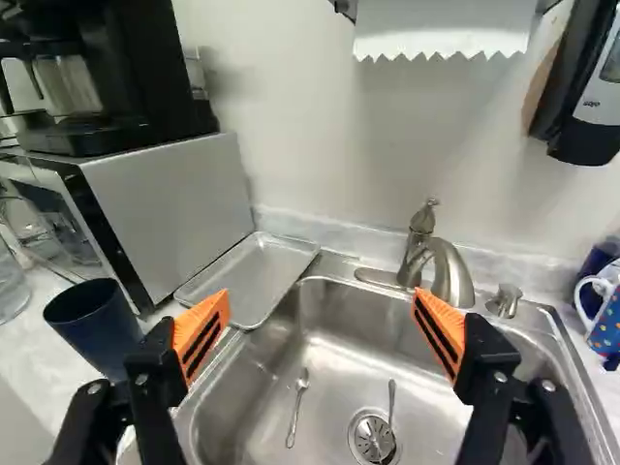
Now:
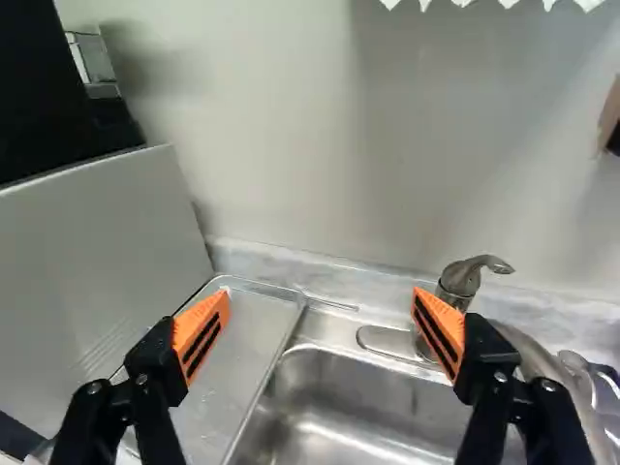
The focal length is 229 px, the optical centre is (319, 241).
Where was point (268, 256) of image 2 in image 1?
[295, 217]
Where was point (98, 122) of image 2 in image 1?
[197, 115]
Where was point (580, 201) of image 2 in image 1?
[517, 173]
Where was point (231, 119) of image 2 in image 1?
[275, 115]
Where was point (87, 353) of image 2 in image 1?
[182, 257]
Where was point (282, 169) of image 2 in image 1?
[308, 150]
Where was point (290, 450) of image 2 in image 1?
[302, 353]
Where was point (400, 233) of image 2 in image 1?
[391, 199]
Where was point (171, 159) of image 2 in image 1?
[235, 141]
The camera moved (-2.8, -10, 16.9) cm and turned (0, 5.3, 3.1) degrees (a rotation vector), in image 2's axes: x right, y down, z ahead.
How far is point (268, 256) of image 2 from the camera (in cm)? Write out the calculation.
Match in image 1: (295, 217)
Lens distortion: small
Corrected for the turn = (295, 217) rotated by (0, -5.3, -3.1) degrees = (272, 219)
Disparity in y = 219 - 256 = -37 px
Pixels from centre = 219 - 241 = -22 px
Depth = (focal length * move down - pixels from centre * move ahead) / disparity = (229 * (-10) - (-22) * 16.9) / (-37) = (-2290 - (-371.8)) / (-37) = -1918.2 / (-37) = 51.8 cm
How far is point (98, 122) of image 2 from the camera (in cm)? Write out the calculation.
Match in image 1: (197, 115)
Lens distortion: too large to triangulate
Estimated depth ≈ 30.2 cm
